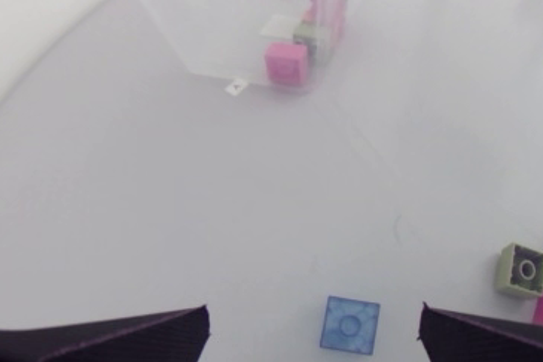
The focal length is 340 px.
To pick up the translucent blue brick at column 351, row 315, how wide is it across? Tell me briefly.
Somewhere near 1.2 inches.
